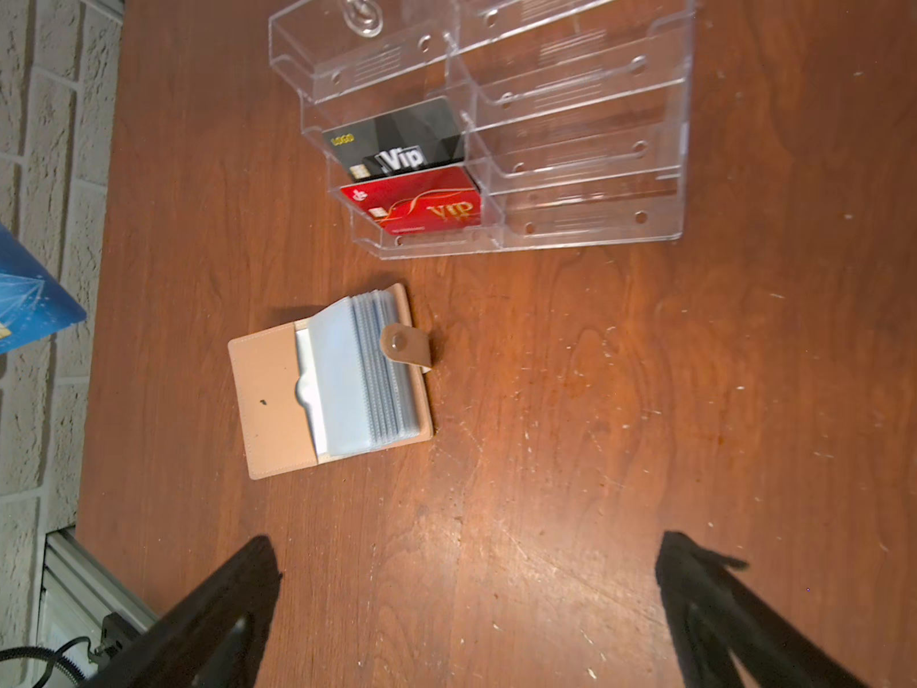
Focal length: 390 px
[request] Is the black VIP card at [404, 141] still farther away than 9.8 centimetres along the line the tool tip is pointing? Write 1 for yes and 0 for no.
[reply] 1
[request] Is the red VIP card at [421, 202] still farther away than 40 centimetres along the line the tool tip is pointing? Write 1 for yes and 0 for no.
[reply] 0
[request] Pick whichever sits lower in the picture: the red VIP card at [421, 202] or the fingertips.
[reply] the fingertips
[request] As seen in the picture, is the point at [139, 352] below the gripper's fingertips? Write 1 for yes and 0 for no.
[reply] 0
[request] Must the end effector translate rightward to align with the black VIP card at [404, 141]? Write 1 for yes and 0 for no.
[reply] 0
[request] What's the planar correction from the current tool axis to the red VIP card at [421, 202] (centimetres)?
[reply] left by 3.2; up by 5.2
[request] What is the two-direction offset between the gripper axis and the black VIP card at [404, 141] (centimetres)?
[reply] left by 3.7; up by 8.3
